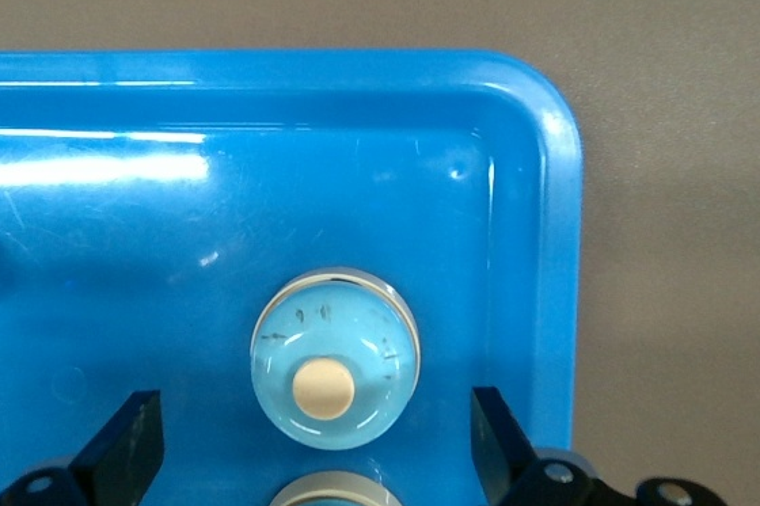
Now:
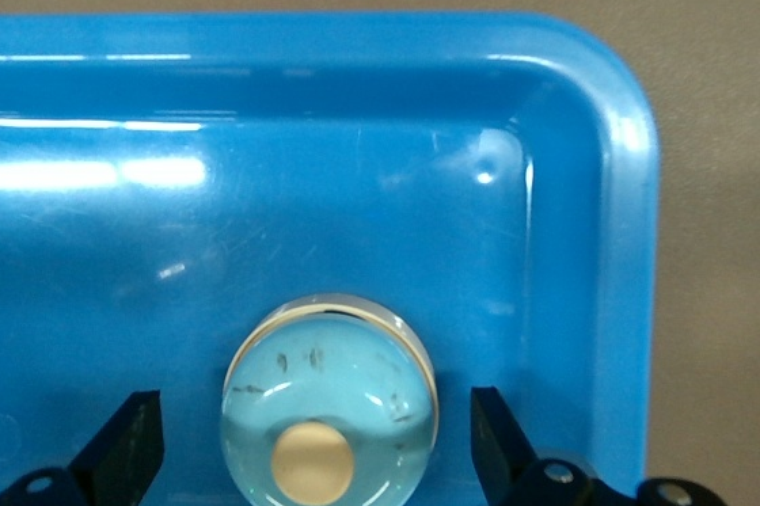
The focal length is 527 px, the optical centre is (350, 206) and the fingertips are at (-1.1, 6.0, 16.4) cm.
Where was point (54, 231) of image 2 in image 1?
[114, 219]
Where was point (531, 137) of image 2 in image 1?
[490, 143]
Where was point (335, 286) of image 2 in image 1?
[339, 261]
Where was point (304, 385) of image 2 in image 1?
[317, 333]
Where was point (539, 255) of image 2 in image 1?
[499, 235]
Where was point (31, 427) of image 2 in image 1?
[95, 377]
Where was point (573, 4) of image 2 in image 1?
[526, 37]
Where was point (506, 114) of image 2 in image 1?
[471, 125]
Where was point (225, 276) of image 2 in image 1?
[252, 253]
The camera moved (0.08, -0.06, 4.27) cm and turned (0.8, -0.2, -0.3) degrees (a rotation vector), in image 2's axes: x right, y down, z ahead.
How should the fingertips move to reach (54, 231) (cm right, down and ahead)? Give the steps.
Match in image 1: (114, 219)
Lens distortion: small
Corrected for the turn = (114, 219) rotated by (-0.8, 0.2, 0.3) degrees = (116, 225)
Shift in x = 116 - 54 = 62 px
Pixels from centre = 116 - 350 = -234 px
Depth = (focal length × move right - pixels from centre × move ahead) / shift = (527 × 0.08 - (-234) × 4.27) / 62 = (42.16 - (-999.18)) / 62 = 1041.34 / 62 = 16.8 cm
Right of the camera = (x - centre x) × depth / focal length = (54 - 350) × 16.8 / 527 = -9.4 cm
Down from the camera = (y - centre y) × depth / focal length = (231 - 206) × 16.8 / 527 = 0.8 cm
Offset = (right, down, depth) - fingertips = (-9.4, 0.8, 16.8) - (-1.1, 6.0, 16.4) = (-8.3, -5.2, 0.4) cm
Between the fingers? no
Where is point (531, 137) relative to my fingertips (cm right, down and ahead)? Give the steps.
Match in image 1: (490, 143)
Lens distortion: small
Corrected for the turn = (490, 143) rotated by (-0.8, 0.2, 0.3) degrees = (492, 151)
Shift in x = 492 - 531 = -39 px
Pixels from centre = 492 - 350 = 142 px
Depth = (focal length × move right - pixels from centre × move ahead) / shift = (527 × 0.08 - 142 × 4.27) / (-39) = (42.16 - 606.34) / (-39) = -564.18 / (-39) = 14.5 cm
Right of the camera = (x - centre x) × depth / focal length = (531 - 350) × 14.5 / 527 = 5.0 cm
Down from the camera = (y - centre y) × depth / focal length = (137 - 206) × 14.5 / 527 = -1.9 cm
Offset = (right, down, depth) - fingertips = (5.0, -1.9, 14.5) - (-1.1, 6.0, 16.4) = (6.1, -7.9, -1.9) cm
Between the fingers? no
